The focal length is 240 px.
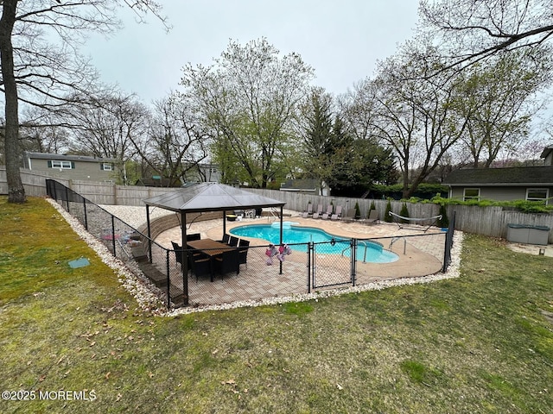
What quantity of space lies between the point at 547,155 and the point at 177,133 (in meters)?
33.5

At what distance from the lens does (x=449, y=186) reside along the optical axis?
19188 millimetres

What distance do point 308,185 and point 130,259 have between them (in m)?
28.6

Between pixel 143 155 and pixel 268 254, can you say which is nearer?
pixel 268 254

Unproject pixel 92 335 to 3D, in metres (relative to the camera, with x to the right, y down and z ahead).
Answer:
(-2.73, 1.91, 3.61)

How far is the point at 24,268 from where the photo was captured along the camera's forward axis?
556 cm

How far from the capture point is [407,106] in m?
17.2

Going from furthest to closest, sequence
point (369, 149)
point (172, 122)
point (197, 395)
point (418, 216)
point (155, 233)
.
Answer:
point (172, 122), point (369, 149), point (418, 216), point (155, 233), point (197, 395)

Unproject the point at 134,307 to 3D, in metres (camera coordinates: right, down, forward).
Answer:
(-2.62, 1.85, 4.49)

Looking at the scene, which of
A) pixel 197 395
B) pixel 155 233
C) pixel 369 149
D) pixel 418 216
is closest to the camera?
pixel 197 395

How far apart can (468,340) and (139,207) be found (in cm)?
1761

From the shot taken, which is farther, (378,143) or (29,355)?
(378,143)

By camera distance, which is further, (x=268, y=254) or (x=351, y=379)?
(x=268, y=254)

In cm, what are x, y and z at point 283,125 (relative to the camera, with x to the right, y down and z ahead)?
(69, -772, 2308)

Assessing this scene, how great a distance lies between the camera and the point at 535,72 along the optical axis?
8844 millimetres

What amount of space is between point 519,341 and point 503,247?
7780 mm

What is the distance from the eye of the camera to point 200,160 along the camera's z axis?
96.0 ft

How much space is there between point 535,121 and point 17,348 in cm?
2548

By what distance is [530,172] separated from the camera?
16.0 meters

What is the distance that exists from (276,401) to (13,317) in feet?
14.6

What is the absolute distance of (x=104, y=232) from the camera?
809cm

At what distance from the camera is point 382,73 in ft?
55.4

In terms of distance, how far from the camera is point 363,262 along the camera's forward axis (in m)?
7.64
